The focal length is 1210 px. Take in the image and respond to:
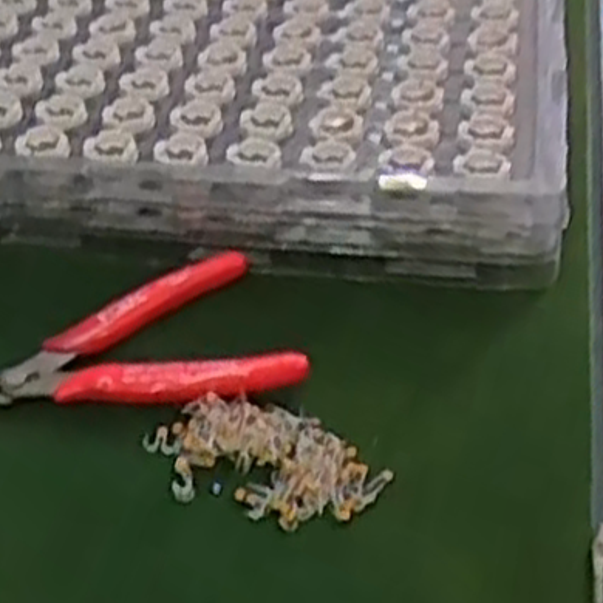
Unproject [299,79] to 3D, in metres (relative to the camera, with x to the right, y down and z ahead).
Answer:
(-0.001, -0.102, 0.558)

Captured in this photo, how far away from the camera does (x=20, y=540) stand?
39.5 cm

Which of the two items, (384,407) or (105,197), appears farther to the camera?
(105,197)

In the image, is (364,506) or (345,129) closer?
(364,506)

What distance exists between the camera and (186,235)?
0.507 m

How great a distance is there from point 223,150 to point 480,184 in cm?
11.1

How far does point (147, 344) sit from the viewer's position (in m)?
0.474

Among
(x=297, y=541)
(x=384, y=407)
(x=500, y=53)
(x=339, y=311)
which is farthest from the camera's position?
(x=500, y=53)

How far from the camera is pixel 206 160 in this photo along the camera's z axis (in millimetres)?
507

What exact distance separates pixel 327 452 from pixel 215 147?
16.0cm

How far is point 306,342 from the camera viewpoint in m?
0.470

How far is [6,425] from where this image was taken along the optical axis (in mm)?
434

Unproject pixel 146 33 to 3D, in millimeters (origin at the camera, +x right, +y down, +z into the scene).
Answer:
(-78, -135, 603)

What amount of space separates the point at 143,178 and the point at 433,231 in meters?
0.122

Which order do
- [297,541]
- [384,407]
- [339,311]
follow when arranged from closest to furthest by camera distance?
[297,541] < [384,407] < [339,311]

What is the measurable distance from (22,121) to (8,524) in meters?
0.212

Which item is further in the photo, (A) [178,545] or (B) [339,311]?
(B) [339,311]

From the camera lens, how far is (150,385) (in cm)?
43.7

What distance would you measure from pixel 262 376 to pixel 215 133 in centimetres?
13.4

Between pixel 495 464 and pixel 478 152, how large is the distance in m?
0.145

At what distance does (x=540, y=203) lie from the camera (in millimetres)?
472

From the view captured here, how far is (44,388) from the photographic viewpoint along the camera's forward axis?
443 millimetres

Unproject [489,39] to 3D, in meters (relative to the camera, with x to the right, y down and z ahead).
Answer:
(0.088, -0.124, 0.578)
